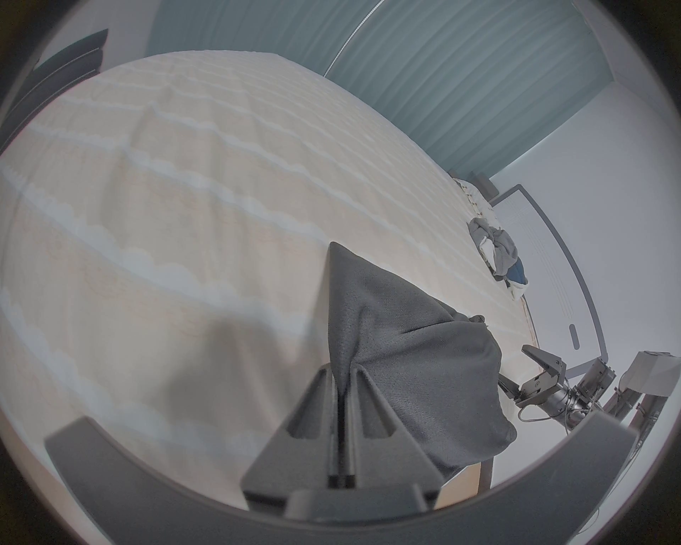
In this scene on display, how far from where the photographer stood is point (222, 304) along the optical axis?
91 mm

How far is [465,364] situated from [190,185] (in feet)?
1.072

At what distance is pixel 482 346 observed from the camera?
0.225 m

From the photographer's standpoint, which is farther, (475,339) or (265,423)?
(475,339)

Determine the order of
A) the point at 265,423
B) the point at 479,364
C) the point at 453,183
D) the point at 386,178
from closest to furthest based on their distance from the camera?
1. the point at 265,423
2. the point at 479,364
3. the point at 386,178
4. the point at 453,183

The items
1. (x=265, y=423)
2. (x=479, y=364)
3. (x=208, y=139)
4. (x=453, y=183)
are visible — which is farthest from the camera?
(x=453, y=183)

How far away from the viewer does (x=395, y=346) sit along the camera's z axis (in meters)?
0.132

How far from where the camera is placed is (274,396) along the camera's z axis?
8.4cm

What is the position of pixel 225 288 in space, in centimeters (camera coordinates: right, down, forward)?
(-6.6, 0.9, 9.6)

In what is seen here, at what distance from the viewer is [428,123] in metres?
1.104

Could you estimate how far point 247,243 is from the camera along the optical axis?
116mm

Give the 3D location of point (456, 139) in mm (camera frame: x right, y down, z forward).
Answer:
(979, -1123, 1173)

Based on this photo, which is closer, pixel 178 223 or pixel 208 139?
pixel 178 223

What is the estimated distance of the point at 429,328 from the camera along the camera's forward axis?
161 mm

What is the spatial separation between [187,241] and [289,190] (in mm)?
102

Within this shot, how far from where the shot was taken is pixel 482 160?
50.52 inches

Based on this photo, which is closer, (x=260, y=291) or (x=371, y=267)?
(x=260, y=291)

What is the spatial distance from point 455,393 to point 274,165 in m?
0.301

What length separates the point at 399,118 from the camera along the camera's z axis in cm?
111.0

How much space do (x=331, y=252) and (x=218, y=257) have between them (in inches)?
3.32

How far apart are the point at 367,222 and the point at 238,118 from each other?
21.1 centimetres

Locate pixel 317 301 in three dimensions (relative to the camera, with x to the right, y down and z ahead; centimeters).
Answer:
(-1.6, 1.9, 12.7)

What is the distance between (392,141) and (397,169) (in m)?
0.271
